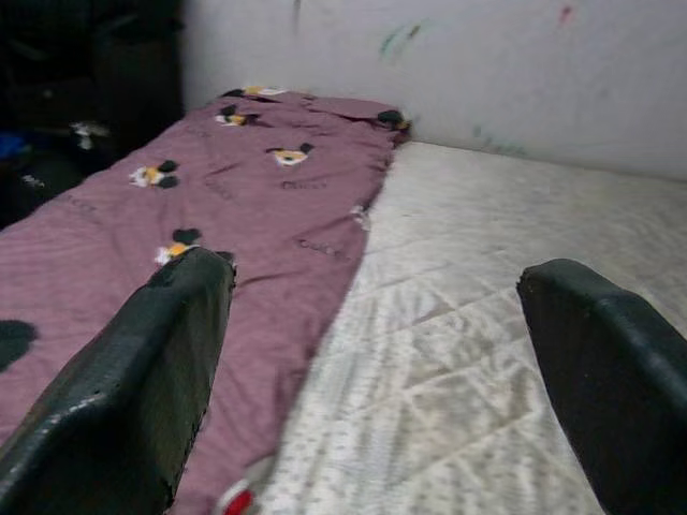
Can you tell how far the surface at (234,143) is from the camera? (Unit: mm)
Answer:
1150 mm
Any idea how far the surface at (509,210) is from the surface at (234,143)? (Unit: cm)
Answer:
70.7 cm
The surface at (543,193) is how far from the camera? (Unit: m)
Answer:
1.128 m
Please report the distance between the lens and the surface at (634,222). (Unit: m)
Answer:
1.027 m
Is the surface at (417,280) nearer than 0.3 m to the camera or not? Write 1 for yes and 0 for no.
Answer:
0
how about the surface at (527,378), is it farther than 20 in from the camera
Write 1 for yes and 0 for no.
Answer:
1
